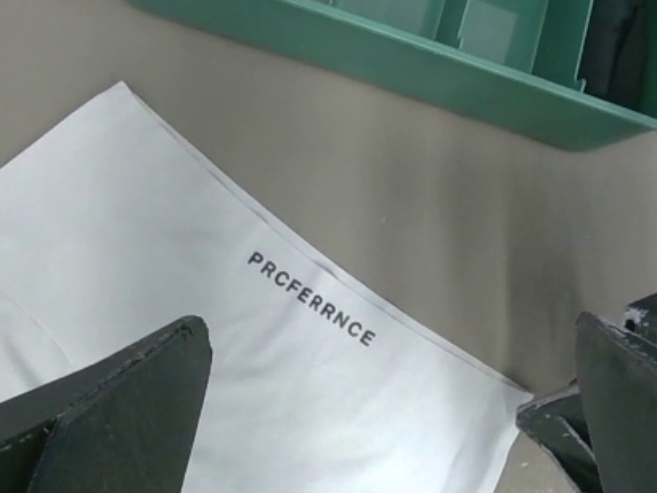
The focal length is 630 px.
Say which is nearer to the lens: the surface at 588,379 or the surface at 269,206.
the surface at 588,379
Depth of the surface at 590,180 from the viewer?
14.0in
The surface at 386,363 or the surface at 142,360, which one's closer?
the surface at 142,360
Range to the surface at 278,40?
12.9in
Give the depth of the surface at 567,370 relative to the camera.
13.5in
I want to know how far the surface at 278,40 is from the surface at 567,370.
9.4in
